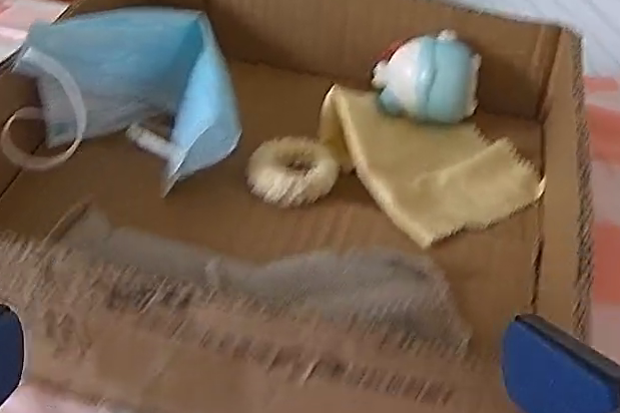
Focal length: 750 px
What's the z-distance of the small plush toy from the camera? 37.4 cm.
I want to know how far the yellow cloth at [440, 181] is from the camera. 35.0 cm.
Can you tell how far the grey cloth at [340, 274] is from the camera? 28.2 cm.
What's the camera depth reading for the blue face mask? 36.3 cm.
I'm curious how wide the small plush toy is. 5.6 cm.
